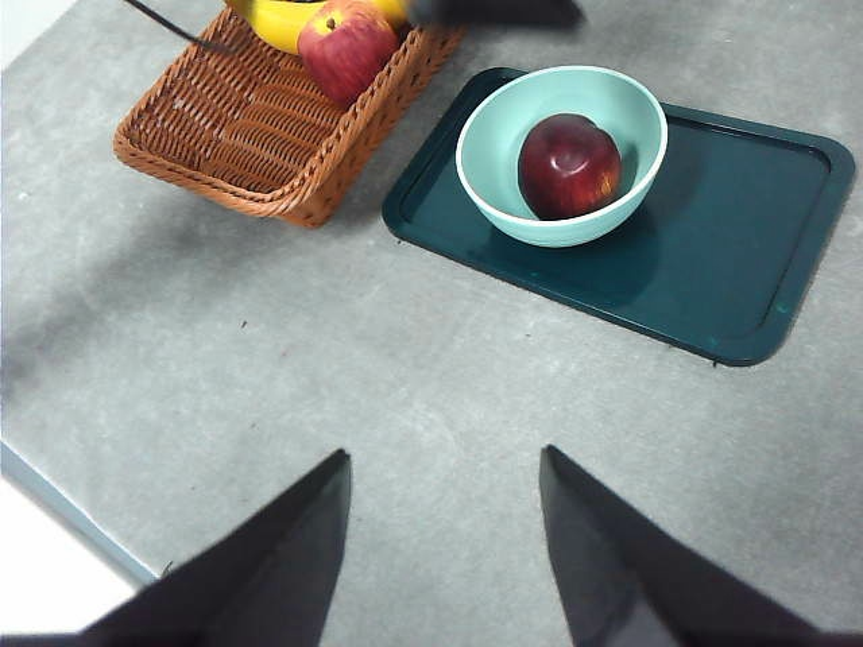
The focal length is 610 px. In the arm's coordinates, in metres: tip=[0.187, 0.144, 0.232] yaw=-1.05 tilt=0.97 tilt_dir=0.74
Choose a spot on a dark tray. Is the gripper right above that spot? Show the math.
Dark tray: pixel (755, 258)
Going straight down, the gripper lands at: (569, 607)
Offset right in the picture ≈ 0.125 m
Offset up in the picture ≈ 0.180 m
Picture right, in the arm's axes = (cos(yaw), sin(yaw)) = (cos(-1.05), sin(-1.05)) = (0.498, -0.867)
Picture up, in the arm's axes = (-sin(yaw), cos(yaw)) = (0.867, 0.498)
Move = offset right × picture right + offset up × picture up = 0.125 × (0.498, -0.867) + 0.180 × (0.867, 0.498) = (0.218, -0.019) m
Target = tip + move = (0.187, 0.144) + (0.218, -0.019) = (0.405, 0.125) m
Distance to move = √(0.218² + (-0.019)²) = 0.219 m
Lined up (within 0.02 m)? 0.219 ≥ 0.02, so no
